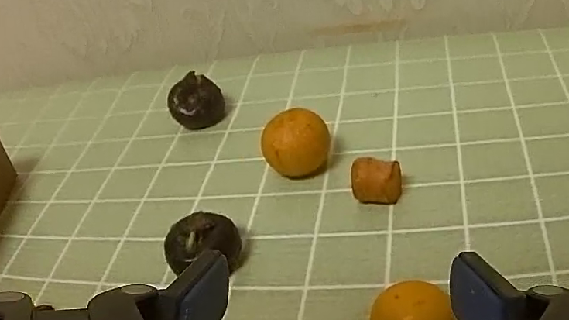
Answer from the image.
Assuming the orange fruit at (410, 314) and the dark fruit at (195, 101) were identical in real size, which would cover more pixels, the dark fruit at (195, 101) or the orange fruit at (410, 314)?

the orange fruit

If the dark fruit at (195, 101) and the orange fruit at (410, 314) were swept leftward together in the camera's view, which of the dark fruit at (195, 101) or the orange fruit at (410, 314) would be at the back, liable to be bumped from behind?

the orange fruit

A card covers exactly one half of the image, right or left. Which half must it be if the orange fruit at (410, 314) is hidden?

right

